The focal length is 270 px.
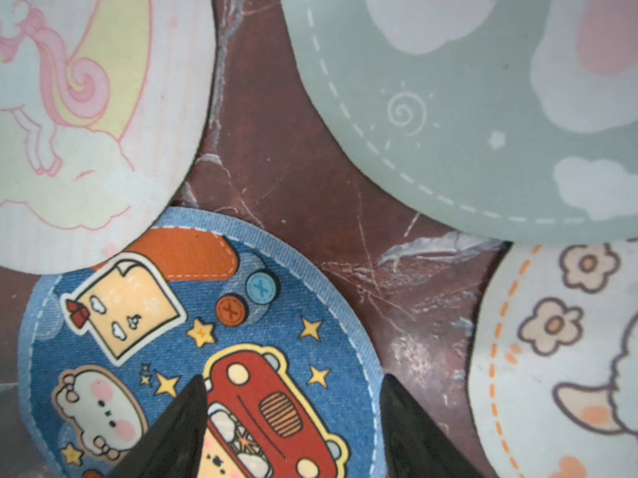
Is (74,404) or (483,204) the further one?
(74,404)

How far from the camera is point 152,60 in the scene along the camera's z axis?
0.10 meters

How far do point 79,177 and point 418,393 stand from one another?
168mm

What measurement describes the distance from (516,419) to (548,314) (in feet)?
0.14

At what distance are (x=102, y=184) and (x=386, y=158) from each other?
0.12 metres

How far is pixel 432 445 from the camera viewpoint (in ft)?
0.23

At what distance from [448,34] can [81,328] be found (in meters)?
0.19

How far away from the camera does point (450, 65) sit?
9.5 centimetres

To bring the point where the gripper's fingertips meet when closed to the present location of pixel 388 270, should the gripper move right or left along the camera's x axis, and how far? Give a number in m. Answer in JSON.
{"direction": "right", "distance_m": 0.036}

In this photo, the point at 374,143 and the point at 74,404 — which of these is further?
the point at 74,404

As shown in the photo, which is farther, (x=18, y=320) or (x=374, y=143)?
(x=18, y=320)

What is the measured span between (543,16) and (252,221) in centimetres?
11.6

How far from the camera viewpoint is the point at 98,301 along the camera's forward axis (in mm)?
115

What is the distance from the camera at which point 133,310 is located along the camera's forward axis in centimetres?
11.5

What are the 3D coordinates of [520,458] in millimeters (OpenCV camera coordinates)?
(81, 83, 120)

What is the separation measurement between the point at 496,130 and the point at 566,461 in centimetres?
12.4

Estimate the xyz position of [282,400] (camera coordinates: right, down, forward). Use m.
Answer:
(-0.017, 0.067, 0.120)

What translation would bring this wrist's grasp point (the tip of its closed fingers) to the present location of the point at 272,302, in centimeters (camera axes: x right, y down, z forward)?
(-1.0, -2.4, 1.6)

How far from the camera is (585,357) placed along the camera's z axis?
4.39 inches

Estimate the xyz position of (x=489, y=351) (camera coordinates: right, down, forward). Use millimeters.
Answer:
(65, 40, 112)

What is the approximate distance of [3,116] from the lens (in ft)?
0.34

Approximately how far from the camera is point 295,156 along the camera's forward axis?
103 mm

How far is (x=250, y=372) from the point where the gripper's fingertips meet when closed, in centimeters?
3.1

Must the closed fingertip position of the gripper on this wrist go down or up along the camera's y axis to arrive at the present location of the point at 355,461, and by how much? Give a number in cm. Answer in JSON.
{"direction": "down", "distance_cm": 4.3}

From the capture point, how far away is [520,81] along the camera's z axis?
9.5 cm
